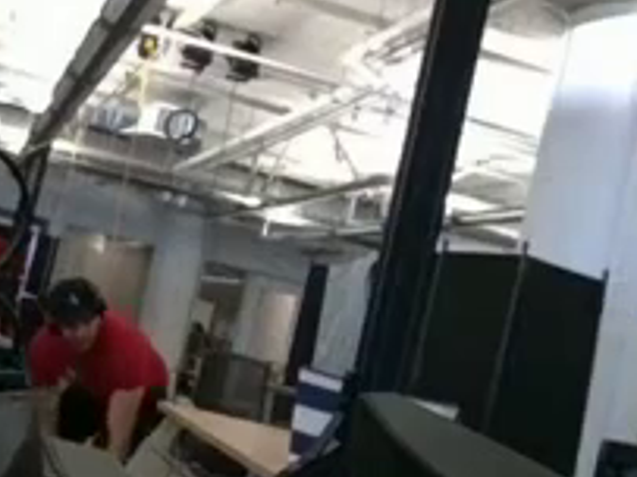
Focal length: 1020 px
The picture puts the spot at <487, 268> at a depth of 394cm.
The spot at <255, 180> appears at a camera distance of 602cm.
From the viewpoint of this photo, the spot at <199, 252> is 589cm away.
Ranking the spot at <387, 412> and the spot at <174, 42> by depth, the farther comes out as the spot at <174, 42>.
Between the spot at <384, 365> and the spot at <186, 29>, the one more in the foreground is the spot at <384, 365>.
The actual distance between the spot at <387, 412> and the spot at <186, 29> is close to 584cm.
